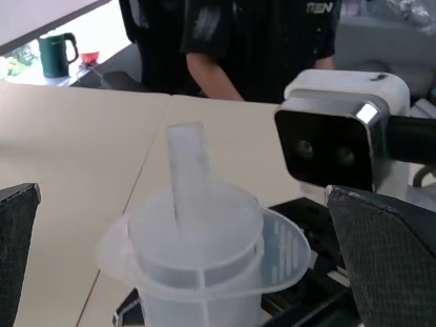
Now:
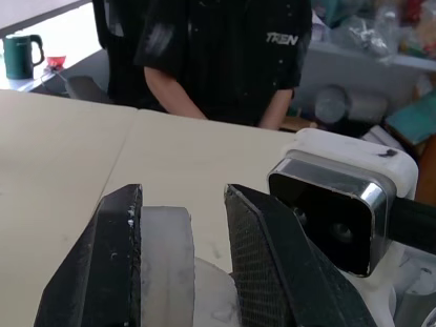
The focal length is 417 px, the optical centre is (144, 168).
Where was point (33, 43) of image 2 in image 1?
[67, 41]
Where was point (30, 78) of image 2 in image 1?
[67, 75]
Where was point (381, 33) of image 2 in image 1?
[423, 0]
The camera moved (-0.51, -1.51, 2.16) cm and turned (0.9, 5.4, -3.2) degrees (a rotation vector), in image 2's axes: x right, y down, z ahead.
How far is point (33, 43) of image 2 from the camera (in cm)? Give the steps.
Match in image 1: (67, 41)
Lens distortion: small
With the camera's turn undone = (67, 41) rotated by (-0.9, -5.4, 3.2) degrees = (33, 40)
Parallax in y = 40 - 43 = -3 px, too small to triangulate
Depth: about 148.8 cm
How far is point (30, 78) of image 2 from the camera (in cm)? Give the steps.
Match in image 1: (67, 75)
Lens distortion: small
With the camera's turn undone = (67, 75) rotated by (-0.9, -5.4, 3.2) degrees = (31, 75)
Parallax in y = 75 - 78 = -3 px, too small to triangulate
Depth: about 153.0 cm
